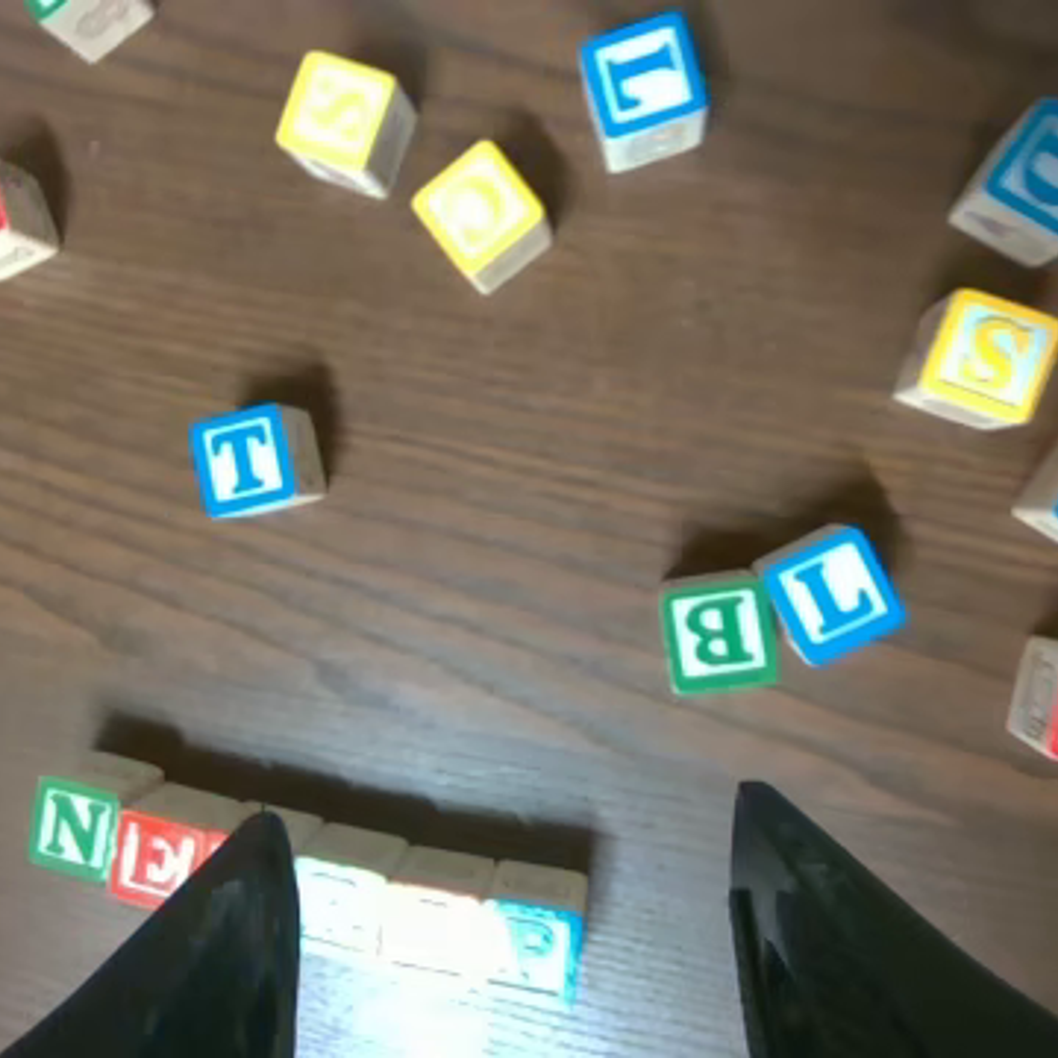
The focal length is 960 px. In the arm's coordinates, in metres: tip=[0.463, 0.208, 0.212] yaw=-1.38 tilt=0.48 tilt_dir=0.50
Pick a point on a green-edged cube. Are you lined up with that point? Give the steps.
Green-edged cube: pixel (718, 630)
Where the gripper would land: (593, 648)
Error right in the image ≈ 0.036 m
Error up in the image ≈ 0.009 m
Image right, in the arm's axes = (cos(yaw), sin(yaw)) = (cos(-1.38), sin(-1.38)) = (0.190, -0.982)
Image up, in the arm's axes = (-sin(yaw), cos(yaw)) = (0.982, 0.190)
Move = error right · image right + error up · image up = 0.036 · (0.190, -0.982) + 0.009 · (0.982, 0.190) = (0.016, -0.034) m
New position = tip + move = (0.463, 0.208) + (0.016, -0.034) = (0.479, 0.174) m
Length of the move = √(0.016² + (-0.034)²) = 0.038 m
Lined up (within 0.02 m)? 0.038 ≥ 0.02, so no
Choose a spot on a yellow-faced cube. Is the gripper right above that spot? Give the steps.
Yellow-faced cube: pixel (477, 204)
Where the gripper would land: (593, 648)
Error right in the image ≈ -0.031 m
Error up in the image ≈ 0.133 m
Image right, in the arm's axes = (cos(yaw), sin(yaw)) = (cos(-1.38), sin(-1.38)) = (0.190, -0.982)
Image up, in the arm's axes = (-sin(yaw), cos(yaw)) = (0.982, 0.190)
Move = error right · image right + error up · image up = -0.031 · (0.190, -0.982) + 0.133 · (0.982, 0.190) = (0.125, 0.056) m
New position = tip + move = (0.463, 0.208) + (0.125, 0.056) = (0.588, 0.264) m
Length of the move = √(0.125² + 0.056²) = 0.137 m
Lined up (within 0.02 m)? 0.137 ≥ 0.02, so no
